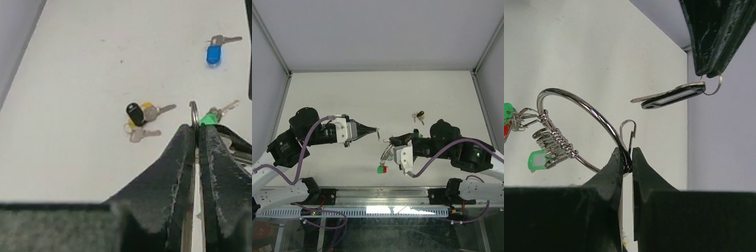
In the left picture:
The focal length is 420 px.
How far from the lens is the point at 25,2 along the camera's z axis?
3.202ft

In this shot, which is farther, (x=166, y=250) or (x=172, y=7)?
(x=172, y=7)

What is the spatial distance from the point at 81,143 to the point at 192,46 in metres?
0.241

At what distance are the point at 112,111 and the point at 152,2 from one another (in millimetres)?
234

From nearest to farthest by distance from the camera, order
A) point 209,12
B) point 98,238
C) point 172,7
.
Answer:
point 98,238 → point 209,12 → point 172,7

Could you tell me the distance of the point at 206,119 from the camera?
59.5 centimetres

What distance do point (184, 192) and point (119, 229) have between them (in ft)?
0.184

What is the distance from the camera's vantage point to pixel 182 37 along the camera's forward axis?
70.3 centimetres

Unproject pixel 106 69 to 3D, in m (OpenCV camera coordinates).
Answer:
(-0.033, -0.102, 0.765)

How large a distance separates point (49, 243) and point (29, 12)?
1.006 m

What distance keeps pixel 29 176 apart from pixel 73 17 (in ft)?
1.151

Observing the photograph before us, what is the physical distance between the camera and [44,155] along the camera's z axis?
0.742 metres

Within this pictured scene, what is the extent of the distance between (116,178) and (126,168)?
2.0 centimetres

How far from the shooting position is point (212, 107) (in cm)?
60.3

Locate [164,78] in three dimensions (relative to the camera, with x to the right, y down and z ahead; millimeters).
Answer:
(63, -77, 682)

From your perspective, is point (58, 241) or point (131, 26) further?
point (131, 26)

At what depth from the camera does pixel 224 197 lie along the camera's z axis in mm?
83

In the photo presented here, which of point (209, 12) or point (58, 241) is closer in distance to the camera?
point (58, 241)

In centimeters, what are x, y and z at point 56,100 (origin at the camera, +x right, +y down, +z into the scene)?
(-12.4, -4.8, 79.7)

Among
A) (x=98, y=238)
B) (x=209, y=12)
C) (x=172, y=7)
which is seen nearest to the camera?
(x=98, y=238)

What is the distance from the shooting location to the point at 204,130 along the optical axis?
0.134m

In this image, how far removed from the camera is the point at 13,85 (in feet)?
2.911

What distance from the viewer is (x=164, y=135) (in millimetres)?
629
